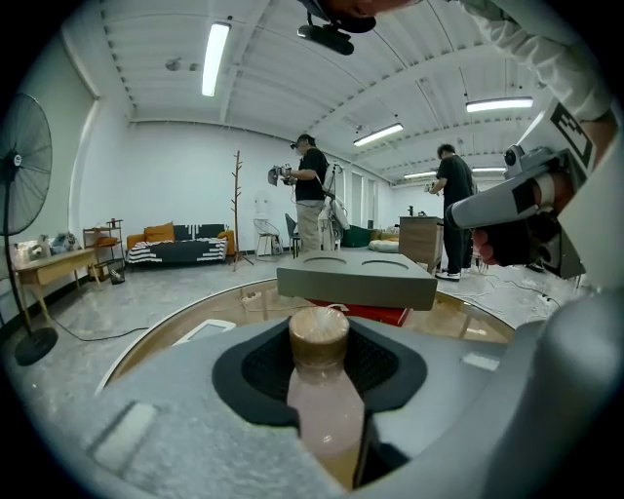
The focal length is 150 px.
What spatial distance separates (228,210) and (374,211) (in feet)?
16.46

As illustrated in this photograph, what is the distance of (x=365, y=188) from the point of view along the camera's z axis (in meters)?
5.10

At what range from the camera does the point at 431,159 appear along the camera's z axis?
3.52 meters

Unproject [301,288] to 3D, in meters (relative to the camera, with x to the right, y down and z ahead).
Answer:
(-0.019, 0.065, 0.224)

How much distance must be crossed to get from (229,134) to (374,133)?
297.4 cm

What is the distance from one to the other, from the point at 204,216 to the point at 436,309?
3212 millimetres

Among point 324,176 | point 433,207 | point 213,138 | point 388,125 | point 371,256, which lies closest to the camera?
point 371,256

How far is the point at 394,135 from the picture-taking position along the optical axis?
2804 mm

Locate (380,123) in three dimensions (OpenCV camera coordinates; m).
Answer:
(1.424, -2.658, 2.419)

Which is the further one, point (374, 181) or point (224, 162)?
point (374, 181)

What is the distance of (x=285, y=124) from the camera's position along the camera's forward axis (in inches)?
104.14

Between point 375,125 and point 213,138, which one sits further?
point 375,125

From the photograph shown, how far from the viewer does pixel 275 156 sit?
2967 millimetres

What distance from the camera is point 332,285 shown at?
20.9 cm

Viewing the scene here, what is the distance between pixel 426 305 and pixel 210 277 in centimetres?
198.8

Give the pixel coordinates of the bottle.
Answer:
(323, 390)

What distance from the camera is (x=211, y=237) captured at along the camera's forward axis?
237.8 centimetres

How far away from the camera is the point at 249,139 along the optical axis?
101.26 inches
